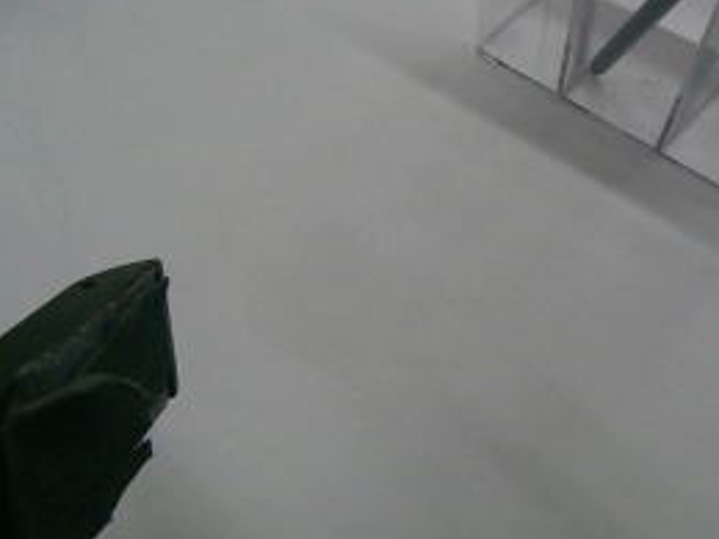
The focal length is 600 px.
(1) From this vantage point, how far off is the organizer near [706, 76]?
(A) 75.7 cm (B) 16.4 cm (C) 7.6 cm (D) 35.3 cm
Solution: (B)
(2) From this vantage point, how far off is the spot at [474, 338]?
(A) 18.0 cm (B) 12.3 cm
Solution: (A)
(3) From this vantage point, how far off is the spot at [579, 34]?
(A) 4.3 cm (B) 2.0 cm (C) 9.0 cm (D) 18.9 cm
Solution: (D)
(4) From this vantage point, how far off is the spot at [302, 529]?
(A) 16.2 cm (B) 34.4 cm (C) 7.6 cm
Solution: (A)
